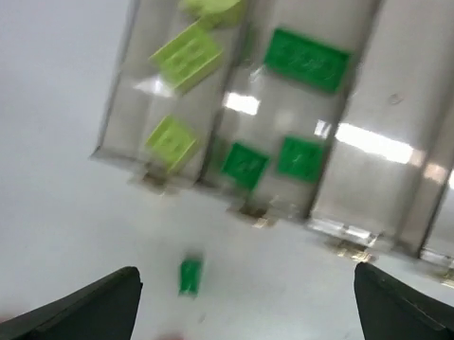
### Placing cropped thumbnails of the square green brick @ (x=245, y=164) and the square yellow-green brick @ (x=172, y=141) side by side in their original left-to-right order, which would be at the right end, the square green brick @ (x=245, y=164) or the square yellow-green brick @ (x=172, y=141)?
The square green brick.

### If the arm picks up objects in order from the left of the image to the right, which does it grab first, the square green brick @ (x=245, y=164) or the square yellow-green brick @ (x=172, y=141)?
The square yellow-green brick.

